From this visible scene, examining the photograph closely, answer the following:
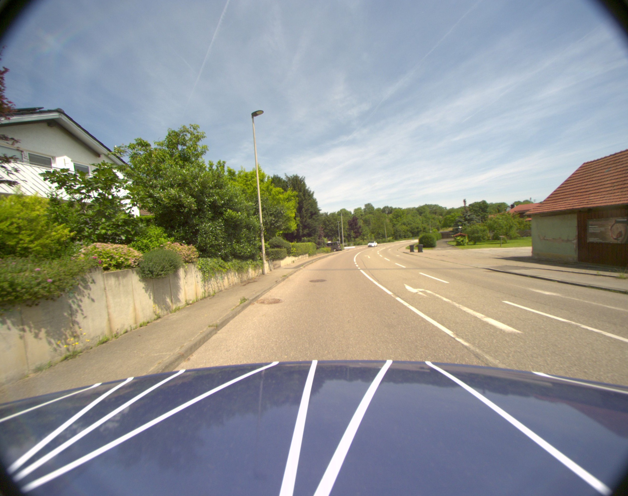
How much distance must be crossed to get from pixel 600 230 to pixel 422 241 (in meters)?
29.2

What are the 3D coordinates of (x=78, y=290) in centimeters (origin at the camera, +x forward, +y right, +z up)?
(319, -342, -58)

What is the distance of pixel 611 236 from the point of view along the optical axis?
1292 centimetres

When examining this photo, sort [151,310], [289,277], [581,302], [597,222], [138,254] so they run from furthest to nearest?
[597,222] > [289,277] > [581,302] > [138,254] > [151,310]

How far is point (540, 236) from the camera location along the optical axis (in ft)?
60.8

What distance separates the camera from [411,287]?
8.86 m

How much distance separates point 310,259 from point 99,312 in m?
20.2

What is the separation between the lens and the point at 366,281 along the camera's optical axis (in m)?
10.5

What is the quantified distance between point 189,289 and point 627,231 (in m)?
21.5

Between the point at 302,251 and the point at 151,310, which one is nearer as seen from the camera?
the point at 151,310

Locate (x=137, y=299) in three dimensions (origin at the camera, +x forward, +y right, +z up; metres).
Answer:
(4.16, -3.36, -0.92)

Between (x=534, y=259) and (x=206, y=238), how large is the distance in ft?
84.4

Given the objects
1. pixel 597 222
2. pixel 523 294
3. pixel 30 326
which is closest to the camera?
pixel 30 326

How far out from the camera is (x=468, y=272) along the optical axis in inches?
498

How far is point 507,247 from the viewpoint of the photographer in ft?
106

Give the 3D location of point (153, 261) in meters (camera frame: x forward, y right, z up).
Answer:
(4.60, -3.38, -0.22)

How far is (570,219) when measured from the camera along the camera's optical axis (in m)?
15.7

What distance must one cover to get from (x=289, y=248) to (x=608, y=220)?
788 inches

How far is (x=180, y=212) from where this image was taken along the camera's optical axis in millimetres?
6212

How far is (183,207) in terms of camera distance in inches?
233

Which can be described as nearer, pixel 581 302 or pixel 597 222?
pixel 581 302

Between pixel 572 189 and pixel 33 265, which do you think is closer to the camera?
pixel 33 265

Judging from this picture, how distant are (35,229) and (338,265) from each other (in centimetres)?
1622
